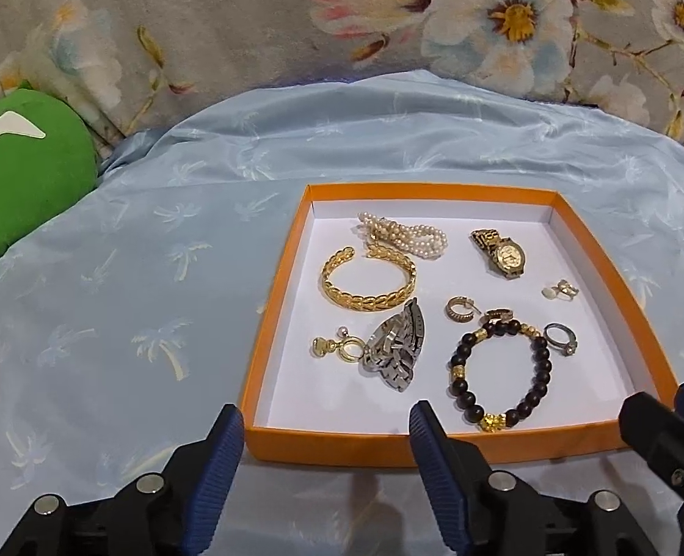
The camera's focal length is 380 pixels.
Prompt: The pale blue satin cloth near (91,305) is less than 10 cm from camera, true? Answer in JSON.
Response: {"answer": false}

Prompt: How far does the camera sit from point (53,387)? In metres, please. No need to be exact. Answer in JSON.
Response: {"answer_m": 0.18}

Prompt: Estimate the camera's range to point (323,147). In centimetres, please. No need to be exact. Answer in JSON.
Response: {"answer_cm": 39}

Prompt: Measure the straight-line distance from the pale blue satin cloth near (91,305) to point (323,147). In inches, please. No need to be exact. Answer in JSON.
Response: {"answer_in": 11}

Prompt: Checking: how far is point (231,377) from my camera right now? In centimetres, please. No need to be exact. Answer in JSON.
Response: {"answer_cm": 19}

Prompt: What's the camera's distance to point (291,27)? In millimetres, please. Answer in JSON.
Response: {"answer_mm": 398}

